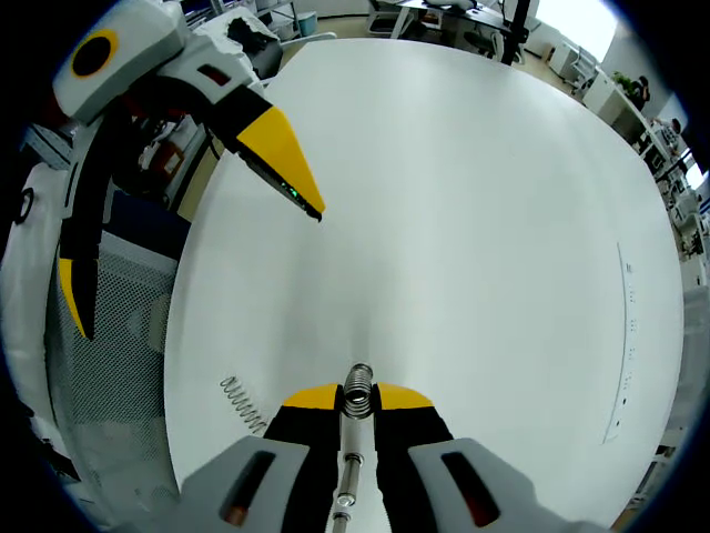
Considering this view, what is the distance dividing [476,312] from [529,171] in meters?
0.192

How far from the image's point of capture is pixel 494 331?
0.168 metres

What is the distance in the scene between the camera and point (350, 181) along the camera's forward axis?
208 millimetres

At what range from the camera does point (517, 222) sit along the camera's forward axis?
0.190 metres

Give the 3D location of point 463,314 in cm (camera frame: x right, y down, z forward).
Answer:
(8.3, 3.2, 17.3)

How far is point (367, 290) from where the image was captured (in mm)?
183

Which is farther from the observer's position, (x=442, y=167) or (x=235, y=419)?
(x=442, y=167)

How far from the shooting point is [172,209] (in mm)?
1020

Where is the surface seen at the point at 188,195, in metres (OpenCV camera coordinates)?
(-1.096, -0.508, 1.141)

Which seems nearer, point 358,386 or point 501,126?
point 358,386

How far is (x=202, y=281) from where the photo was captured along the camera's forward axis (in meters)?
0.193

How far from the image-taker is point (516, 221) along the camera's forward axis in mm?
190

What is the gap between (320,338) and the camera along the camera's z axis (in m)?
0.175

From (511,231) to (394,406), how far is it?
195mm

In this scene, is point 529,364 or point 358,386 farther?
point 529,364

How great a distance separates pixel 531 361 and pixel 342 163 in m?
0.261

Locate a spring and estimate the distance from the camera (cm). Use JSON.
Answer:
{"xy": [357, 389], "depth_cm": 10.6}

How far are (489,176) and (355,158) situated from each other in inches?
5.63
